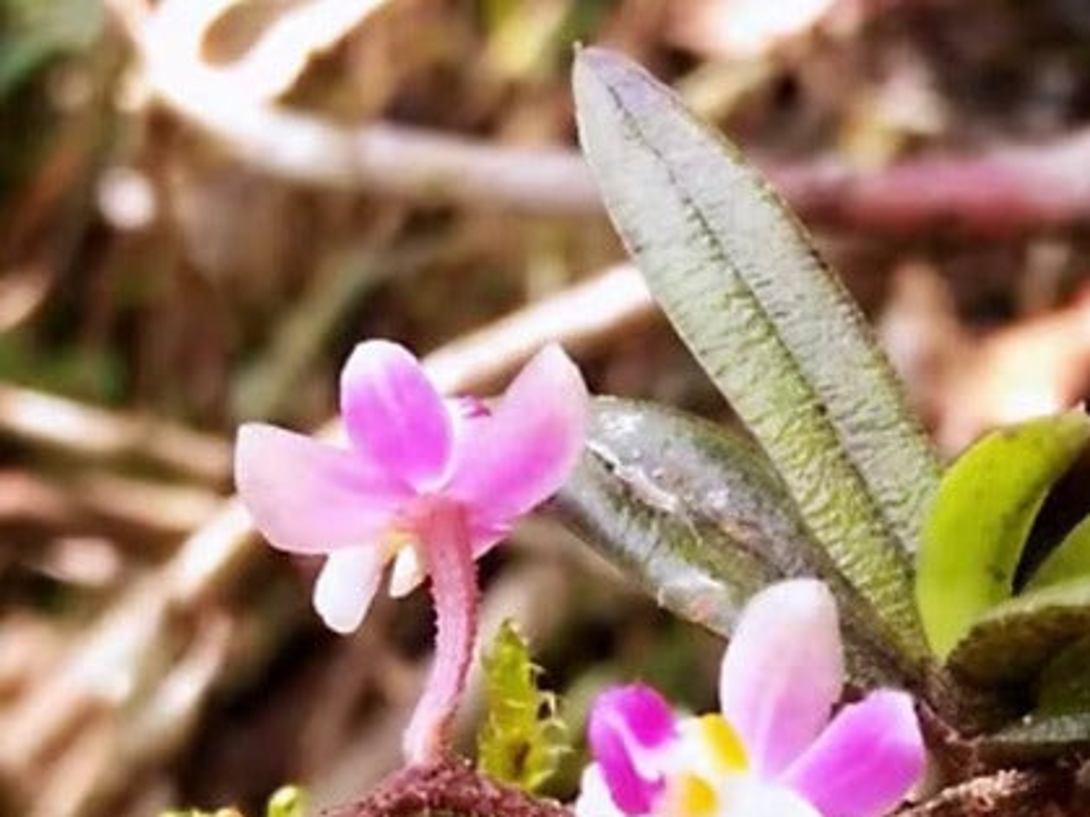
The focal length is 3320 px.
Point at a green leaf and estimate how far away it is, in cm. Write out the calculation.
Position in the image: (768, 331)
Edges: (597, 50), (924, 654)
Apparent size = sqrt((924 - 597)**2 + (654 - 50)**2) = 687 px
True size ~ 3.1 cm
Distance = focal length * true size / apparent size = 3320 * 3.1 / 687 = 15.0 cm
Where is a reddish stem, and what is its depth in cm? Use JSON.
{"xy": [407, 810], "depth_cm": 13.0}
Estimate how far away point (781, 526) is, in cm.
14.8
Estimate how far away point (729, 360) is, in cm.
14.7
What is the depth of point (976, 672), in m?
0.140
